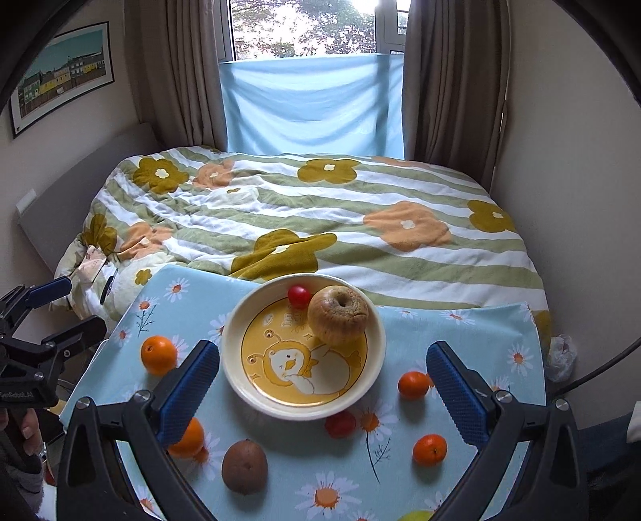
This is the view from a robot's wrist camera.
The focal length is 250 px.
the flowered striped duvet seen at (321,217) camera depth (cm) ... 80.5
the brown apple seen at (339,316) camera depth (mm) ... 260
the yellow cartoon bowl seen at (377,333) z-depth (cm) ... 28.4
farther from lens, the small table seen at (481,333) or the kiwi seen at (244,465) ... small table
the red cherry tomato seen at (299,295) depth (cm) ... 33.1
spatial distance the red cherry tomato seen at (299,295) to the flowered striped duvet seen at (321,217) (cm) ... 52.3
